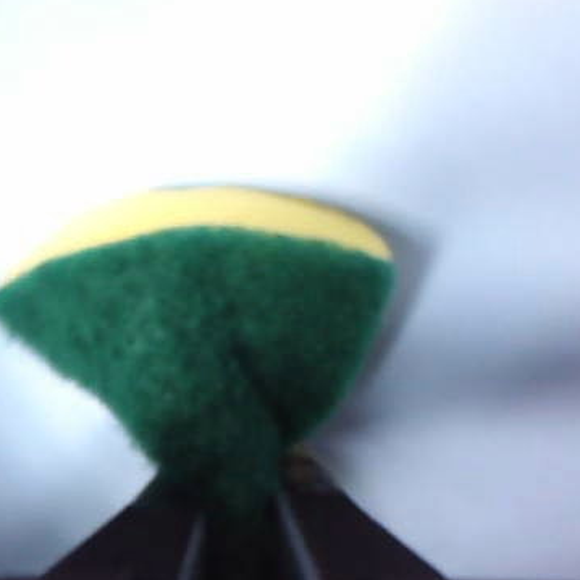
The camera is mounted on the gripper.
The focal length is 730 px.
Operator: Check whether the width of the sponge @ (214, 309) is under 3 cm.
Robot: no
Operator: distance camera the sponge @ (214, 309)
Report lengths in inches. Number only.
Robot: 4.6
